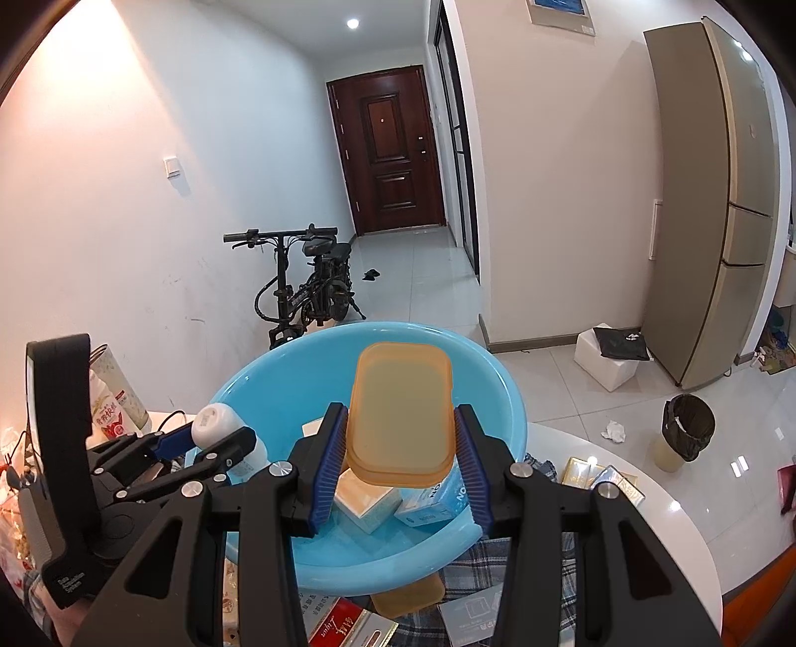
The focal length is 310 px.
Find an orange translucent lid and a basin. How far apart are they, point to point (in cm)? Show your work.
Orange translucent lid: pixel (401, 413), depth ≈ 10.3 cm
Basin: pixel (249, 383), depth ≈ 31.2 cm
Offset in the image plane ≈ 16.9 cm
Depth offset = 31.2 - 10.3 = 20.9 cm
Straight-line distance = √(offset in the image plane² + depth offset²) = √(16.9² + 20.9²) = 26.9 cm
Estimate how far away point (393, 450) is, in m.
0.095
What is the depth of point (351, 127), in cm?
313.3
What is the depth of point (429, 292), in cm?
232.0
